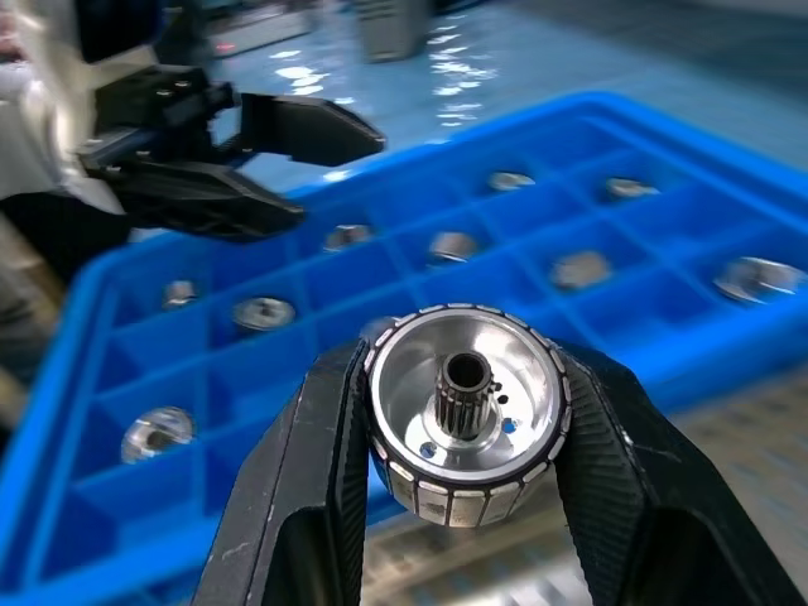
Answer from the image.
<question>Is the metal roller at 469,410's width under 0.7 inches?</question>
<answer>No</answer>
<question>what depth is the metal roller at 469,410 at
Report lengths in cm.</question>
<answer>7.6 centimetres</answer>
